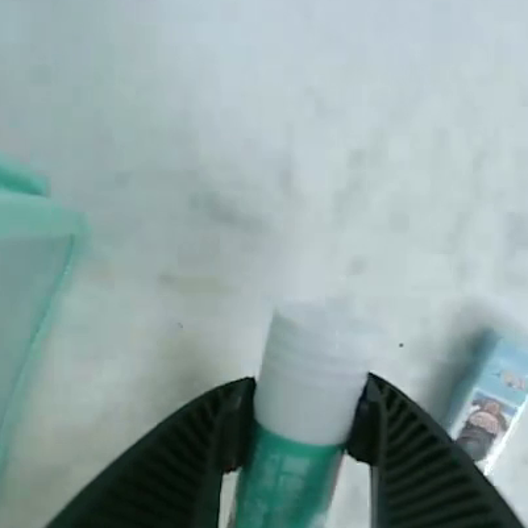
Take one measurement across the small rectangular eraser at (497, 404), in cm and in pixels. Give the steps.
Actual size ~ 1.7 cm
Endpoints: (460, 386), (519, 415)
Size in the image = sqrt((519 - 460)**2 + (415 - 386)**2) = 66 px
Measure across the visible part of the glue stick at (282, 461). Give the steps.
Actual size ~ 1.9 cm
Endpoints: (251, 455), (337, 474)
Size in the image = sqrt((337 - 251)**2 + (474 - 455)**2) = 88 px
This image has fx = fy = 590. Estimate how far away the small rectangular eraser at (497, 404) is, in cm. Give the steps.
Depth = focal length * actual size / size in the image = 590 * 1.7 / 66 = 15.2 cm
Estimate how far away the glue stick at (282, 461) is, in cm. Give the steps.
Depth = focal length * actual size / size in the image = 590 * 1.9 / 88 = 12.7 cm
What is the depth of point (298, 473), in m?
0.13
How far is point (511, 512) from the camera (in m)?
0.09
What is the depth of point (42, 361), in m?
0.19
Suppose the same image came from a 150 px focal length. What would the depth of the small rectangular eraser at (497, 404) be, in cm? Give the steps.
Depth = focal length * actual size / size in the image = 150 * 1.7 / 66 = 3.9 cm
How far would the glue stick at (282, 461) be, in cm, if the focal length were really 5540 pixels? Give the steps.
Depth = focal length * actual size / size in the image = 5540 * 1.9 / 88 = 119.6 cm
